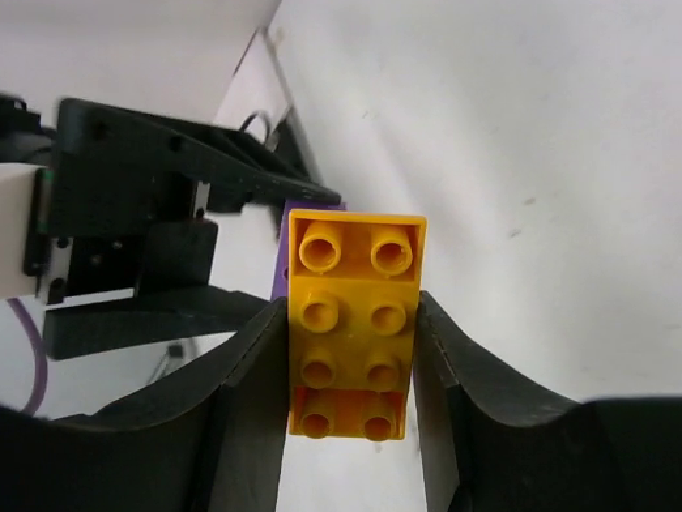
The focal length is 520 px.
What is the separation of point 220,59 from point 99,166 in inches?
26.30

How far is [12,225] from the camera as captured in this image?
0.743ft

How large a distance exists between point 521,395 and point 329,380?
0.214 ft

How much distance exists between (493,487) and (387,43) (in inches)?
20.68

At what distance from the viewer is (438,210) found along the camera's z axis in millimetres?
448

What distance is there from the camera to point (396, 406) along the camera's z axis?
0.140m

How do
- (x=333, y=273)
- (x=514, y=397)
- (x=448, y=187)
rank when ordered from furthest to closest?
(x=448, y=187) > (x=333, y=273) > (x=514, y=397)

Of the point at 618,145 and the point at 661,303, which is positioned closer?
the point at 661,303

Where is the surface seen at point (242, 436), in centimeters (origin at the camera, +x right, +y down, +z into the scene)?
(-1.6, 3.0, 8.8)

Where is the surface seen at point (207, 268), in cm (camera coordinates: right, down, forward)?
(-7.9, 0.7, 31.3)

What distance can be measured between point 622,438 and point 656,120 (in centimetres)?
33.0

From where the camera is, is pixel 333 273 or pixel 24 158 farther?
pixel 24 158

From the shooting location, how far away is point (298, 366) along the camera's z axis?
13.6 cm

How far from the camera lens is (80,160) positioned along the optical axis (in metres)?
0.230

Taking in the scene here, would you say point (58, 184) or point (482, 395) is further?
point (58, 184)

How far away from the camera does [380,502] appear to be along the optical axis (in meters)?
0.489

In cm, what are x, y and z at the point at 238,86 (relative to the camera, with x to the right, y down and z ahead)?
(-16.7, -27.7, 84.3)

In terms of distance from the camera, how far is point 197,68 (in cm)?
84.1

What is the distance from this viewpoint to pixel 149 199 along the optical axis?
26.6 cm

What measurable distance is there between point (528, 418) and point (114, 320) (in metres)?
0.239

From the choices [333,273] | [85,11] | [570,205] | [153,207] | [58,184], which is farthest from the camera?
[85,11]

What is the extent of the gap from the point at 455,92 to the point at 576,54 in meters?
0.115

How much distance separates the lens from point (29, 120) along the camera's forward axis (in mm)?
337
